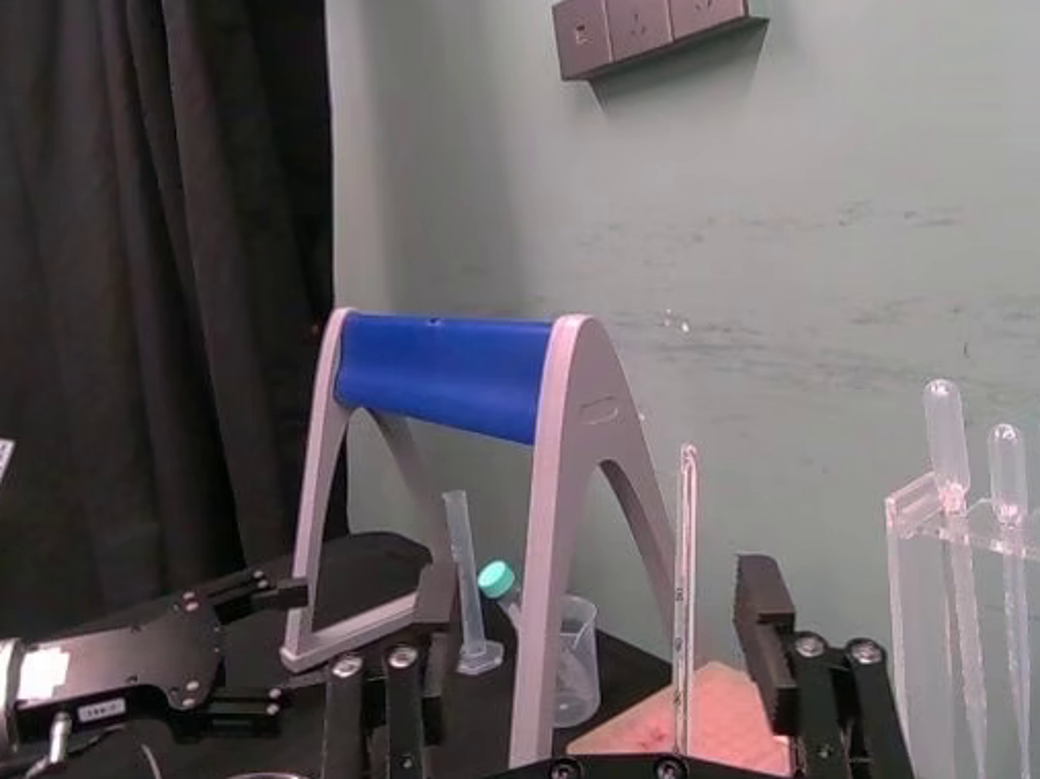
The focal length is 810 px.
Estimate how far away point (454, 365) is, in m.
0.52
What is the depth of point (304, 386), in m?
1.04
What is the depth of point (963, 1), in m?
0.62
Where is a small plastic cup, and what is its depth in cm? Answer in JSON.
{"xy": [577, 661], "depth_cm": 53.8}
